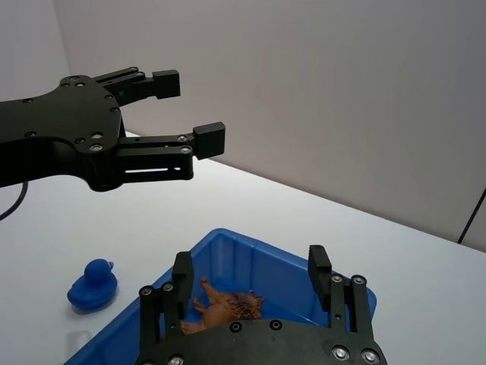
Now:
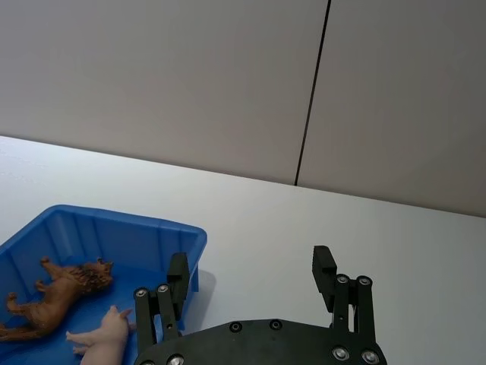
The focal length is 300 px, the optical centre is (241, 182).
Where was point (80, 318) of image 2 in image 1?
hidden
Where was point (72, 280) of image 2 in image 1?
[228, 309]
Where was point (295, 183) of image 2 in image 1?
[459, 241]
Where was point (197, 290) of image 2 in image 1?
hidden
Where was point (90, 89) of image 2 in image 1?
[247, 112]
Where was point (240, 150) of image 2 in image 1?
[394, 193]
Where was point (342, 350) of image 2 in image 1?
on the gripper
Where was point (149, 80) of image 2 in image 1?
[307, 109]
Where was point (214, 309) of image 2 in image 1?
out of view
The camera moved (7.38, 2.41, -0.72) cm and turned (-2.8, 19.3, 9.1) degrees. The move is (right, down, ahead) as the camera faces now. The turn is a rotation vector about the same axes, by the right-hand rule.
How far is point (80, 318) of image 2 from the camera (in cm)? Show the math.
In image 1: hidden, so can't triangulate
Depth ≈ 28.6 cm
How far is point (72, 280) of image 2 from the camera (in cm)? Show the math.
In image 1: (228, 309)
Lens distortion: small
Corrected for the turn = (228, 309) rotated by (2.8, -19.3, -9.1) degrees = (144, 308)
Shift in x = 144 − 72 = 72 px
Pixels from centre = 144 − 241 = -97 px
Depth = (focal length × move right − pixels from centre × move ahead) / shift = (300 × 7.38 − (-97) × (-0.72)) / 72 = (2214 − 69.84) / 72 = 2144.16 / 72 = 29.8 cm
